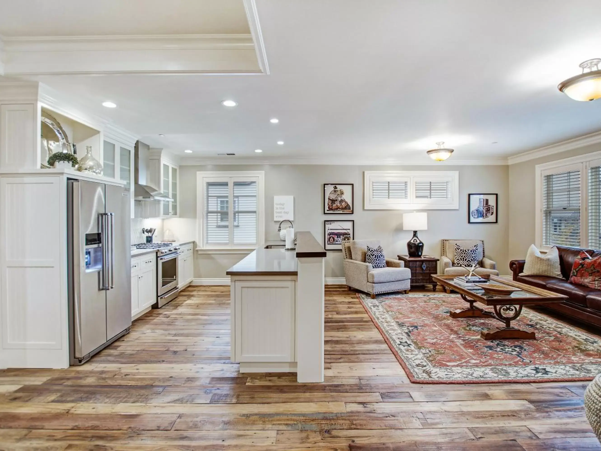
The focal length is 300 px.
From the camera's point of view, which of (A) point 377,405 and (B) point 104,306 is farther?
(B) point 104,306

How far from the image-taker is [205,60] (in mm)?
2367

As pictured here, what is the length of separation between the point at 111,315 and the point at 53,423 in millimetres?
1271

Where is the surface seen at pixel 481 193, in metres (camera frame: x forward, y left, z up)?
(6.21, -3.76, 0.66)

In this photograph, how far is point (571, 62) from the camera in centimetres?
236

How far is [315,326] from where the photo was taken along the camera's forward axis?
7.99 ft

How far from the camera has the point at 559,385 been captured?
95.5 inches

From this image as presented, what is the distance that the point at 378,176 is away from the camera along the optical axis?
20.2 feet

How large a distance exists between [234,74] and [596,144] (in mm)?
5307

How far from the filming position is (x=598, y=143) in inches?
174

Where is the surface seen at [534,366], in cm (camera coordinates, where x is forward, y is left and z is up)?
(271, -212, -127)

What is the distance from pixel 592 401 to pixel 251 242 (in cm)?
514

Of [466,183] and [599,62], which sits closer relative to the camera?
[599,62]

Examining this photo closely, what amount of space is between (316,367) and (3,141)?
3.39 m

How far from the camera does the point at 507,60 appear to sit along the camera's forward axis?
2314 millimetres

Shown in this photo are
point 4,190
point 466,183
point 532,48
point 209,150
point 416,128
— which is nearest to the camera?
point 532,48

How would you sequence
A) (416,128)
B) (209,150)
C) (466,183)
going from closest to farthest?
(416,128), (209,150), (466,183)

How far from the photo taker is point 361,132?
13.9ft

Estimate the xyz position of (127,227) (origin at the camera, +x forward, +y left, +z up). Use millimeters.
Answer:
(3379, 2004, -27)

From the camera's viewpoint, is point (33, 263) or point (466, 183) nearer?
point (33, 263)

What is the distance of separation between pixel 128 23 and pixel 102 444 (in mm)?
2837

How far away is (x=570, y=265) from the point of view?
4.32 metres

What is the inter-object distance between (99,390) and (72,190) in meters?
1.73
